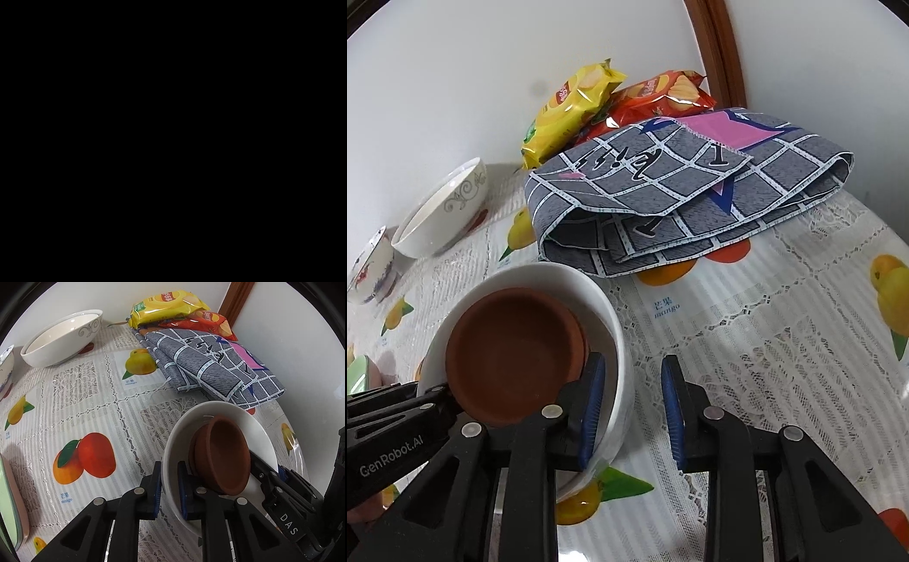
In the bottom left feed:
**Question:** Find the depth of the brown clay bowl at pixel (224, 454). (Unit: cm)
**Answer:** 12.2 centimeters.

**Question:** Need depth of the white bowl at pixel (254, 428) from the camera. (Unit: cm)
**Answer:** 12.4 centimeters.

**Question:** What is the depth value of the folded grey checked cloth at pixel (211, 363)? (Unit: cm)
**Answer:** 13.2 centimeters.

**Question:** Ranking the spot at (234, 483) and the spot at (146, 459) by distance from the camera, which comes out farther?
**Answer:** The spot at (146, 459).

